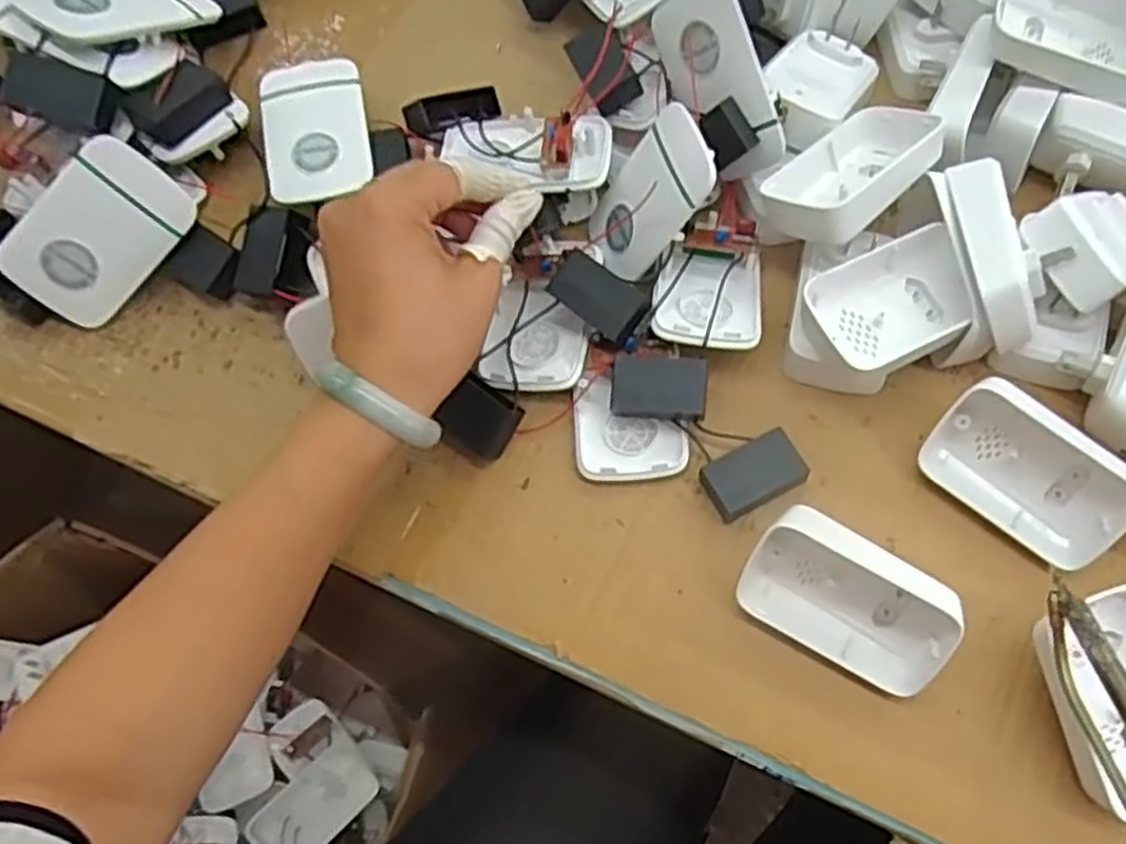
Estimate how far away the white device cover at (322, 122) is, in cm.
48.2
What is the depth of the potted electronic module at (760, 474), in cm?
42.6
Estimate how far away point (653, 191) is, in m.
0.438
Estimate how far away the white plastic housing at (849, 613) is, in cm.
38.7
